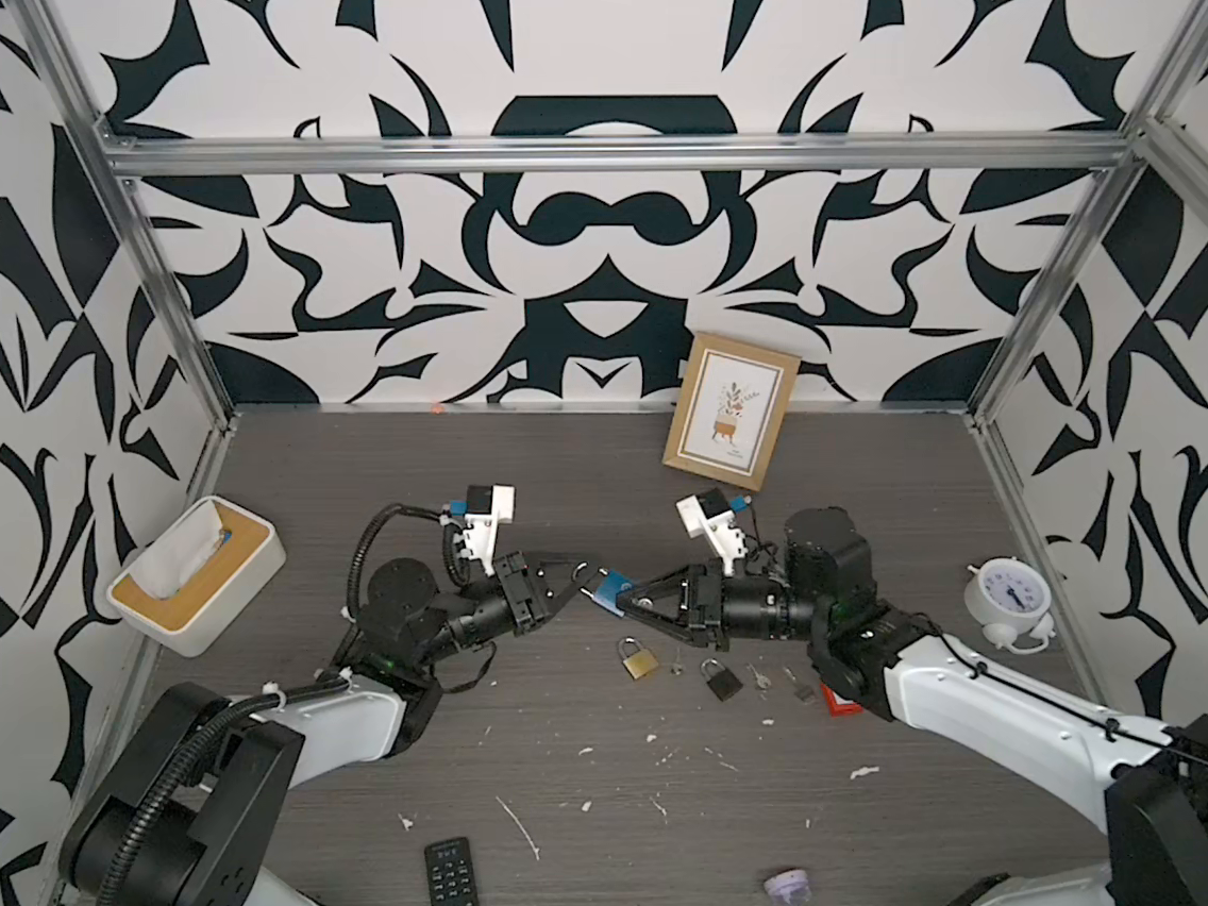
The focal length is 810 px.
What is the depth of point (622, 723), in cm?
92.8
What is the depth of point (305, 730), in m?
0.523
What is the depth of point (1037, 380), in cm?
117.1
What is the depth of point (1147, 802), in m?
0.436
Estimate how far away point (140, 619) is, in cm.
94.4
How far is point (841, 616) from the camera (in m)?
0.666
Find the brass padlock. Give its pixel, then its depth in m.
(641, 664), 0.975 m
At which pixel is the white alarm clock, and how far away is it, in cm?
(1010, 600), 100.1 cm
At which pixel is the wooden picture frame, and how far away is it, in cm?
(732, 405), 111.7 cm
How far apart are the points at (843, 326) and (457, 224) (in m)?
0.576
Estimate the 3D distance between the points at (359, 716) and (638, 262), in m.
0.738
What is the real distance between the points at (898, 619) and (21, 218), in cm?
93.7
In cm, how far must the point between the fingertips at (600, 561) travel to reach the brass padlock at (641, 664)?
24.6
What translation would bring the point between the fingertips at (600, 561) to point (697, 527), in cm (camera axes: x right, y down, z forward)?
9.2, -3.3, -1.1
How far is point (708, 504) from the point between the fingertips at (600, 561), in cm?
11.8
